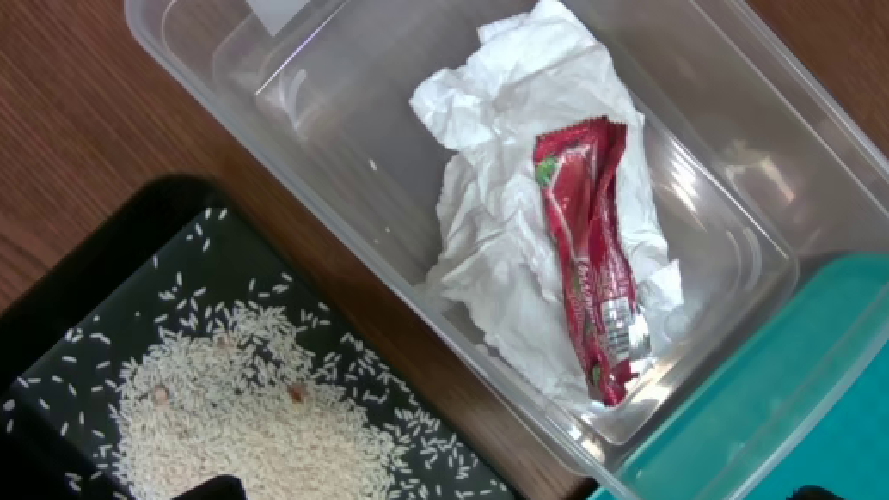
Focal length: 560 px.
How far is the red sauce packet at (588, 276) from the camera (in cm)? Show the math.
Real size ~ 12.9 cm
Edge pixels: (578, 124), (597, 390)
Apparent size = sqrt((597 - 578)**2 + (390 - 124)**2) = 267 px
Depth = focal length * real size / apparent size = 560 * 12.9 / 267 = 27.1 cm
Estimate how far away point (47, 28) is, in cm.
29.8
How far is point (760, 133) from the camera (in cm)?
28.7
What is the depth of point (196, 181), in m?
0.30
